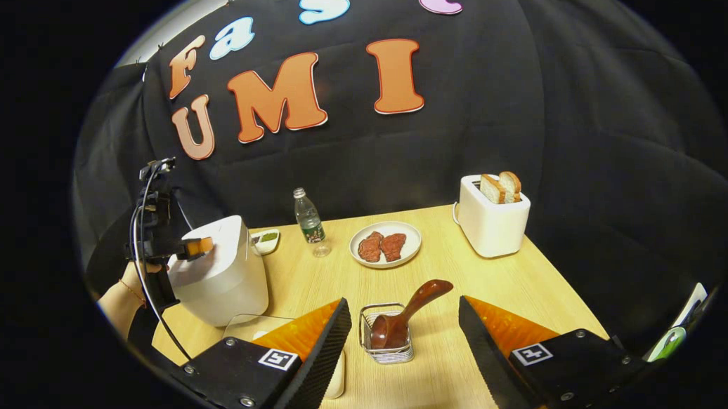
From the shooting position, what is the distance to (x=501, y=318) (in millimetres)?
92

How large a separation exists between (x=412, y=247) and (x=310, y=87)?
0.66 m

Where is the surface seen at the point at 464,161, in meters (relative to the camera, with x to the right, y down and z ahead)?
(0.351, -0.177, 0.730)

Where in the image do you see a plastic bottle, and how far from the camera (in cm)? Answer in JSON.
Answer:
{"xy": [310, 222], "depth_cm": 61.8}

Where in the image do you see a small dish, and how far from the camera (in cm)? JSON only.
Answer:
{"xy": [265, 239], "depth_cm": 80.6}

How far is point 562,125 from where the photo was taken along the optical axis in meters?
0.50

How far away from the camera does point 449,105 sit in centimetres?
64.1

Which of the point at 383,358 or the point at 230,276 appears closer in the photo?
the point at 383,358

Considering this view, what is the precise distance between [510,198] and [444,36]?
63.8 cm

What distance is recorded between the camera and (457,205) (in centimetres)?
80.1

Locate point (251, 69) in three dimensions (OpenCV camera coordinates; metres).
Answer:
(-0.437, -0.545, 0.605)

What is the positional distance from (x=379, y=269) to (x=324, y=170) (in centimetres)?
44.3

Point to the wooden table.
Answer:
(440, 373)

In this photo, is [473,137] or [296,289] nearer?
[296,289]

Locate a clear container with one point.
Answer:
(257, 324)

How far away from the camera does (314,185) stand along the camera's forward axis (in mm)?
827

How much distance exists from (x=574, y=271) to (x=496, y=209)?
567 mm

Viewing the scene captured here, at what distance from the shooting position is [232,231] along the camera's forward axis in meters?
0.49

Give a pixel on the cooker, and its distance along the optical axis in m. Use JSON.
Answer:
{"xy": [223, 283], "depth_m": 0.359}

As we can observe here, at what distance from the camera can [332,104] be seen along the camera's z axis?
2.224 ft

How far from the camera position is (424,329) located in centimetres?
35.3

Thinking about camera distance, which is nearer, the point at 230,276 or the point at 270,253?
the point at 230,276

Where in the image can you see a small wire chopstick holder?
(388, 355)
